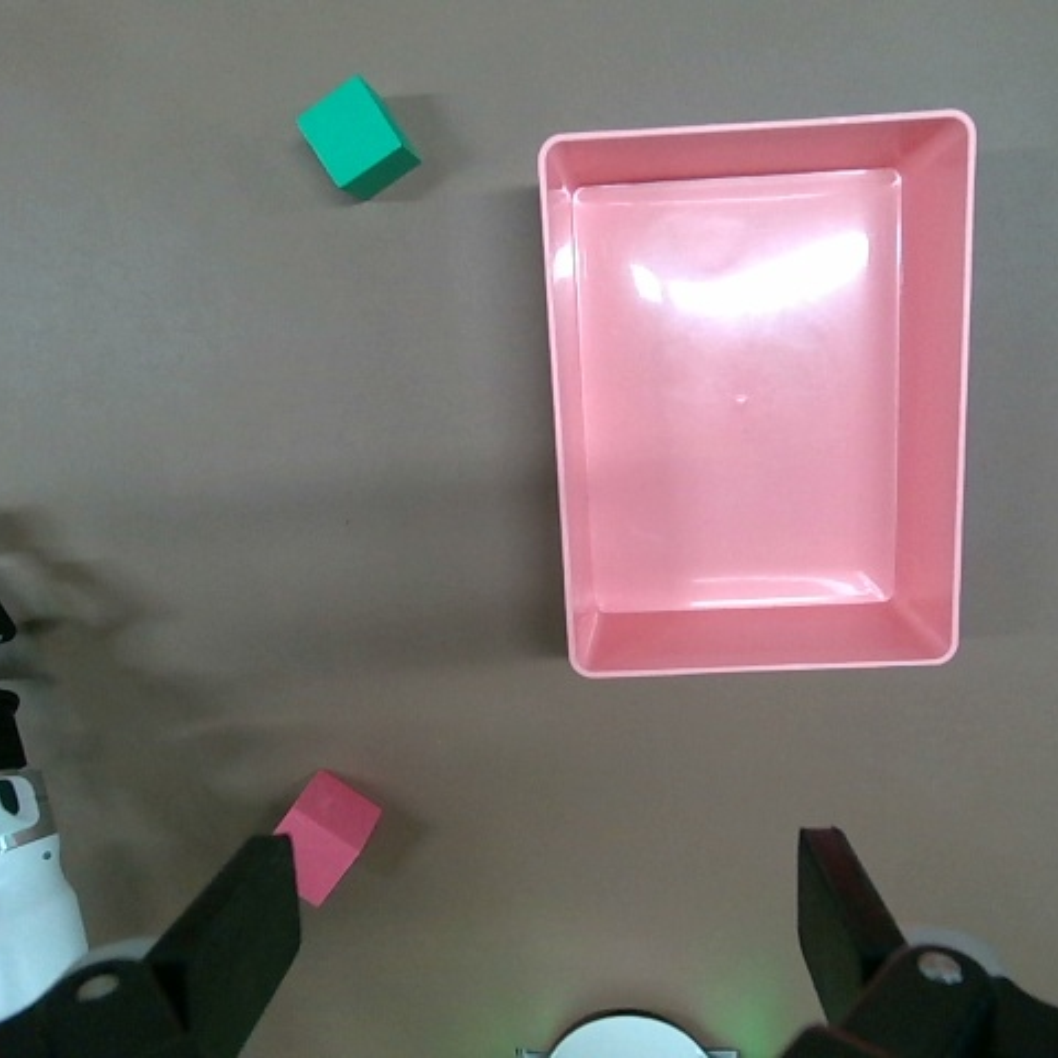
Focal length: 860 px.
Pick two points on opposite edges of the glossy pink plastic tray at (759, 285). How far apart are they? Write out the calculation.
Real span ~ 32.5 cm
Edge pixels: (755, 126), (777, 665)
Span in pixels = sqrt((777 - 755)**2 + (665 - 126)**2) = 539 px
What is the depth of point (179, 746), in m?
0.67
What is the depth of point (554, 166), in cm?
50.2
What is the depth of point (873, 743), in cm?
64.9
